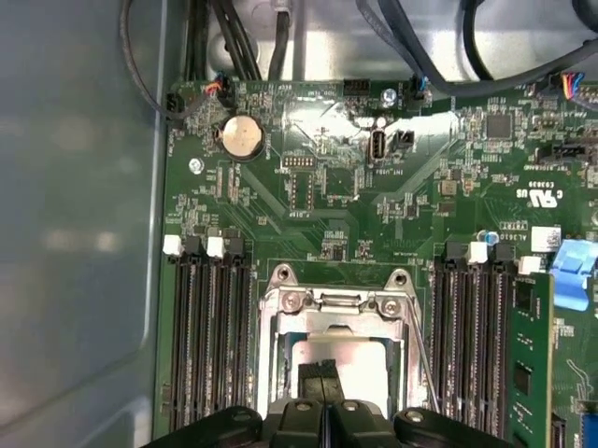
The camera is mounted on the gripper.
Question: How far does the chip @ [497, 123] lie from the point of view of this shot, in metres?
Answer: 0.174

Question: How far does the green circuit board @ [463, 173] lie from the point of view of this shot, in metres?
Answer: 0.175

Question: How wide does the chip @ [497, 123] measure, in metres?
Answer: 0.012

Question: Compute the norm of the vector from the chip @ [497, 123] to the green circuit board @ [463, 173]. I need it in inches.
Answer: 1.1

